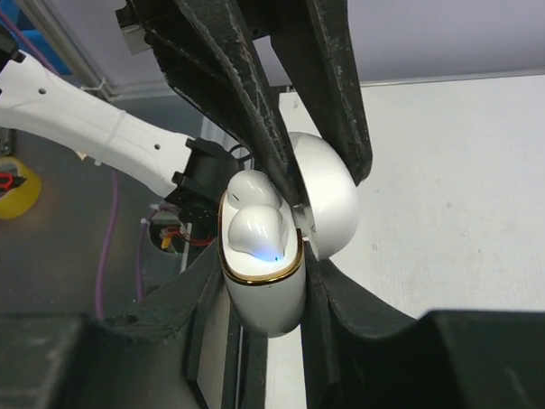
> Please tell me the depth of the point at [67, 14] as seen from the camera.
about 0.612 m
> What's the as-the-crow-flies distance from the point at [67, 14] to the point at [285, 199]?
about 0.668 m
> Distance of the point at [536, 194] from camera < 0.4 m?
no
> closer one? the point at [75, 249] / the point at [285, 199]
the point at [285, 199]
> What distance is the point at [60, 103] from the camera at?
about 0.384 m
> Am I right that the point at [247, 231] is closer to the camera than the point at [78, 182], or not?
yes
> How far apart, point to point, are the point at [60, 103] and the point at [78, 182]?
about 0.299 m
